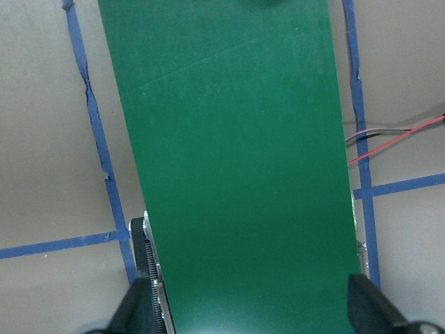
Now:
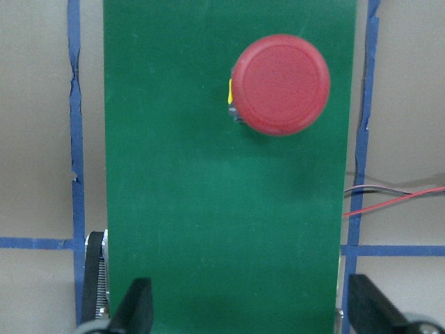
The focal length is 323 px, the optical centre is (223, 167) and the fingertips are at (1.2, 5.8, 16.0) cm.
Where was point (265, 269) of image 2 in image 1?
[288, 219]
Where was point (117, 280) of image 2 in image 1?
[164, 253]
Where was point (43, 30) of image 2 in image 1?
[52, 51]
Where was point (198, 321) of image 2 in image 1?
[237, 279]
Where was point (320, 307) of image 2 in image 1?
[343, 244]
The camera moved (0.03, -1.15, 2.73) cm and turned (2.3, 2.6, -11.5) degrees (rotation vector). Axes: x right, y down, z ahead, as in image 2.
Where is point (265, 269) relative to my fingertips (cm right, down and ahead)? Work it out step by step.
In image 1: (288, 219)
Lens distortion: small
With the camera's turn undone = (288, 219) rotated by (-2.3, -2.6, 11.5) degrees = (260, 242)
Parallax in y = 242 − 269 = -27 px
Pixels from centre = 242 − 167 = 75 px
Depth = (focal length × move down − pixels from centre × move ahead) ÷ parallax = (323 × (-1.15) − 75 × 2.73) ÷ (-27) = (-371.45 − 204.75) ÷ (-27) = -576.2 ÷ (-27) = 21.3 cm
Right of the camera = (x − centre x) × depth ÷ focal length = (265 − 223) × 21.3 ÷ 323 = 2.8 cm
Down from the camera = (y − centre y) × depth ÷ focal length = (269 − 167) × 21.3 ÷ 323 = 6.7 cm
Offset = (right, down, depth) − fingertips = (2.8, 6.7, 21.3) − (1.2, 5.8, 16.0) = (1.6, 0.9, 5.3) cm
If I closed now, would that point be between the fingertips? no
